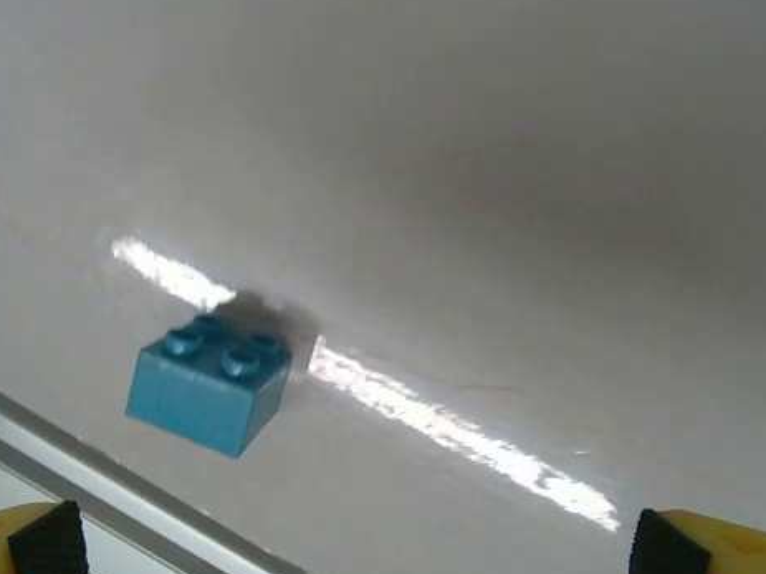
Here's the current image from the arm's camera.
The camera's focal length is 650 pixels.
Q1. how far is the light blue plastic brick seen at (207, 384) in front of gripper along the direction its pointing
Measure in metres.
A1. Roughly 0.066 metres ahead of the tips.

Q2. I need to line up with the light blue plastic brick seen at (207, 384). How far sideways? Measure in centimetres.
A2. 3.7 centimetres to the left.

